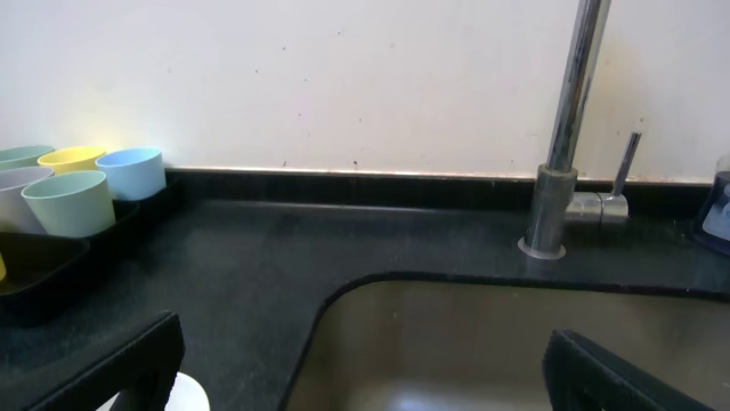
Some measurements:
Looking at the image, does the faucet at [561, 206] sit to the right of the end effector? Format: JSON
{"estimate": true}
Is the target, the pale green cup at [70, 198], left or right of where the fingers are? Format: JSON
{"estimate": "left"}
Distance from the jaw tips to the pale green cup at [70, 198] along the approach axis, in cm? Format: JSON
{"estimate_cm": 26.4}
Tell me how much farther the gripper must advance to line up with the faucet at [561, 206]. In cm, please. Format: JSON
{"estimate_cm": 26.9}
